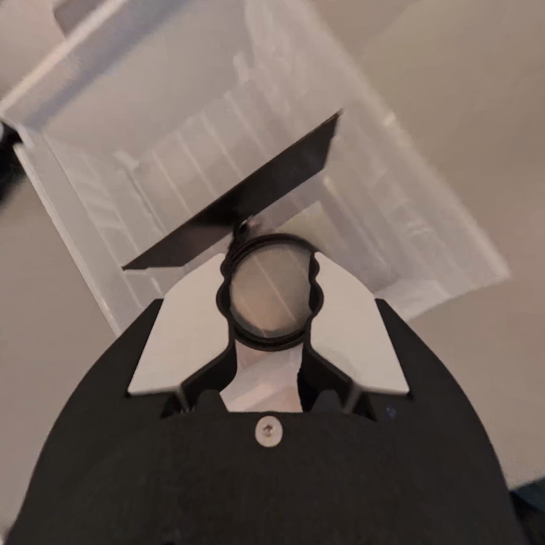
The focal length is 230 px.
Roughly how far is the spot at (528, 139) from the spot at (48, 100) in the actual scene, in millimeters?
About 401 mm
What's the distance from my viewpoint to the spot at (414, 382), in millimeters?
About 62 mm
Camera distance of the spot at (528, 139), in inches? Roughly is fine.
About 8 in
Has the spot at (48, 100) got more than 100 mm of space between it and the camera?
Yes
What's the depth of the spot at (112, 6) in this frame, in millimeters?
About 158 mm
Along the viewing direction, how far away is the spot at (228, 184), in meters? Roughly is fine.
About 0.25 m
